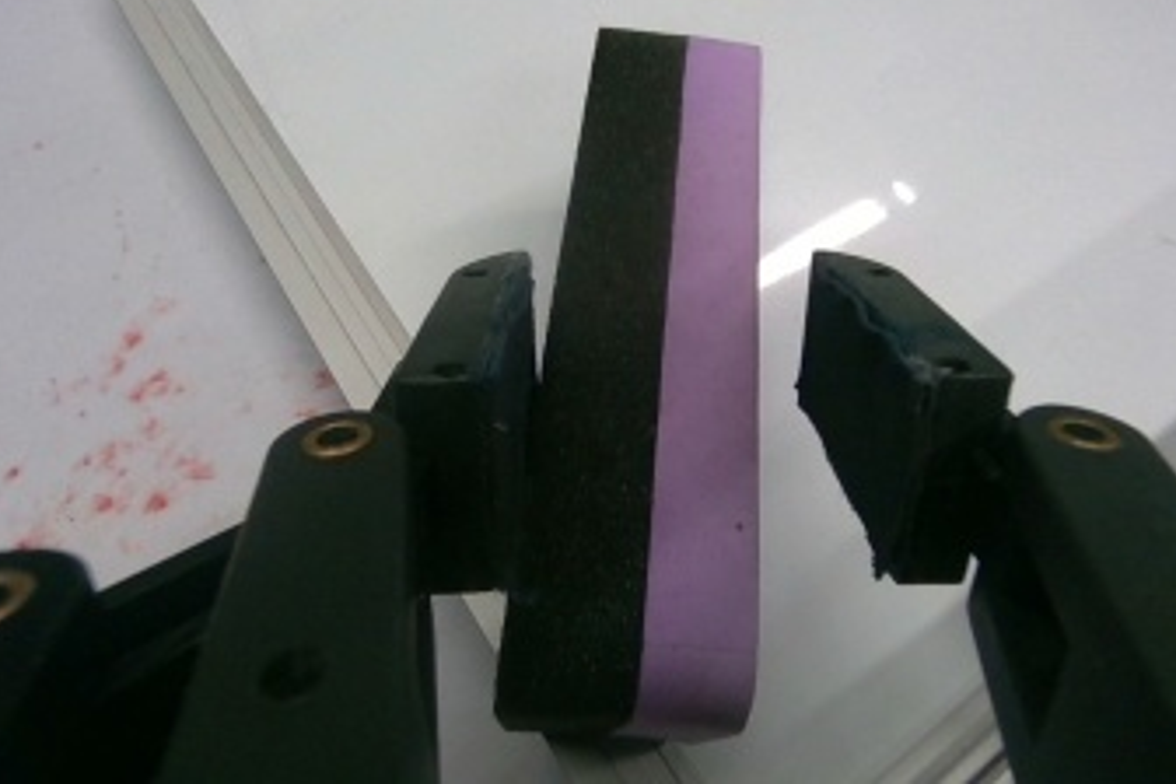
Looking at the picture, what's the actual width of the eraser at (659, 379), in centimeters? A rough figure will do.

3 cm, roughly.

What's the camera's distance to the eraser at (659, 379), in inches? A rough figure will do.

That's 4 in.

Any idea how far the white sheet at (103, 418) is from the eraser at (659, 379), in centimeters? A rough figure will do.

Roughly 13 cm in a straight line.

